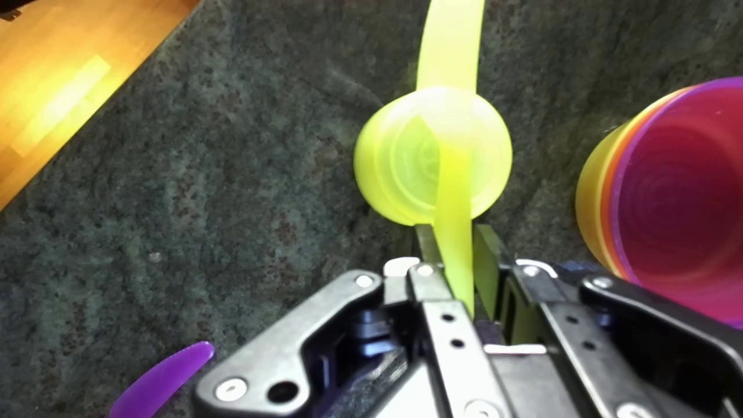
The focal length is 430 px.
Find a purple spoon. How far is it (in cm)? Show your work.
Pixel: (151, 391)
Opposite edges: (149, 370), (173, 393)
Apparent size = √((173 − 149)² + (393 − 370)²) = 33 px
True size ≈ 2.0 cm
Depth = focal length × true size ÷ apparent size = 430 × 2.0 ÷ 33 = 26.1 cm
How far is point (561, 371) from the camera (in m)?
0.086
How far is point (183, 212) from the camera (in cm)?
25.1
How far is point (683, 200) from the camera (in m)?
0.247
